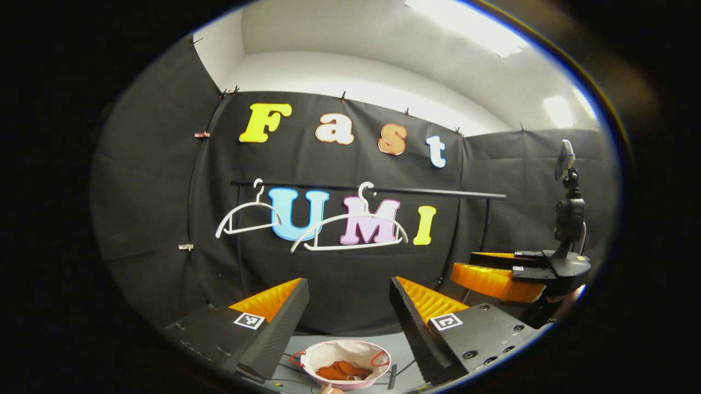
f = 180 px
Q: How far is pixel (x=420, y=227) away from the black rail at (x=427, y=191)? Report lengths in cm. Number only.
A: 69
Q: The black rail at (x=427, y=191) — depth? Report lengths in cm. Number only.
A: 41
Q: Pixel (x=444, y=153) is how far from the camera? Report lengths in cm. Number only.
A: 106
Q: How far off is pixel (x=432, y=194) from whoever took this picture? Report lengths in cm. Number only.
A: 41
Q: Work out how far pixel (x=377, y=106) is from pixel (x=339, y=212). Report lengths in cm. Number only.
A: 85
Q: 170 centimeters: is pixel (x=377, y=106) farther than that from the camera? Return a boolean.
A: False
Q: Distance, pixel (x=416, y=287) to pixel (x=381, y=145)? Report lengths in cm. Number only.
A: 99
